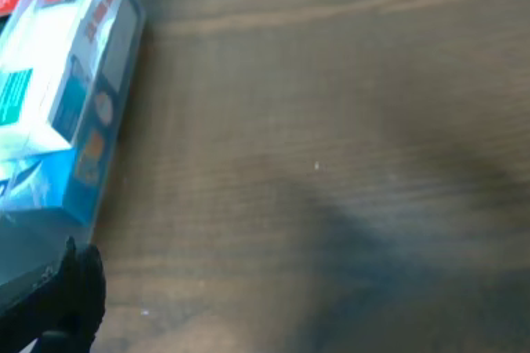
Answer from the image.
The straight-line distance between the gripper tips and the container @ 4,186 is 205 millimeters.
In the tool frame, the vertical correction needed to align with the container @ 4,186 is 52 millimeters down.
